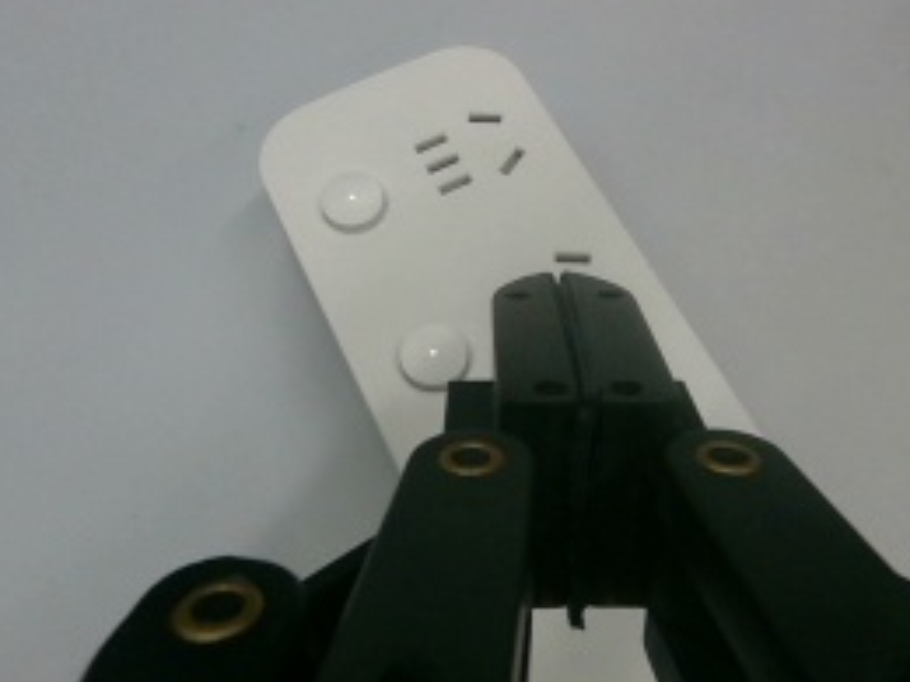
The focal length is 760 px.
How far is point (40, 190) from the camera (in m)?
0.210
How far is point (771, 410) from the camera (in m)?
0.183
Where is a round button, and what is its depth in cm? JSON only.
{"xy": [435, 358], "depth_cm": 15.5}
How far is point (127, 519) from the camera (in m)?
0.175
